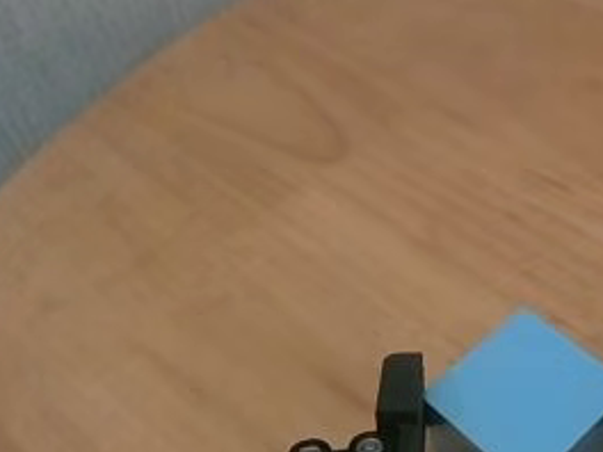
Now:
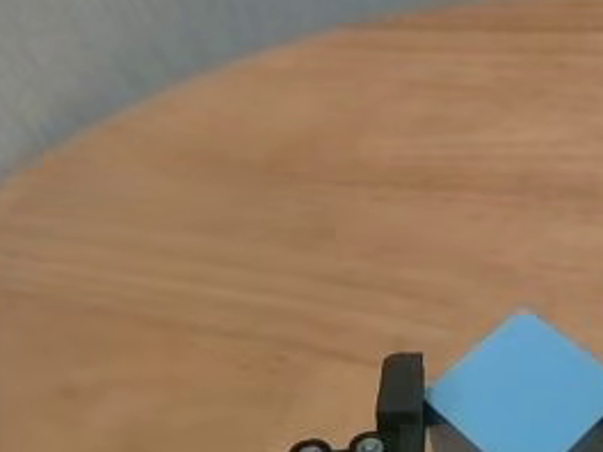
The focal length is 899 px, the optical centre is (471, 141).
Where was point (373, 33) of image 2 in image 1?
out of view
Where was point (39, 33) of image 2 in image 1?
out of view
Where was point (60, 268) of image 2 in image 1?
out of view
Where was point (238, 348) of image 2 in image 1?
out of view
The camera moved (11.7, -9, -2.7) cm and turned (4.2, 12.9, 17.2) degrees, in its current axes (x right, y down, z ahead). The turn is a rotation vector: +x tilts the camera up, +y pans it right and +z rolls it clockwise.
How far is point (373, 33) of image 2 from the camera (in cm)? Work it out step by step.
In image 1: out of view, so can't triangulate
Depth ≈ 46.7 cm
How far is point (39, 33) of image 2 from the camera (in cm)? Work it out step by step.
In image 1: out of view, so can't triangulate
Depth ≈ 44.4 cm
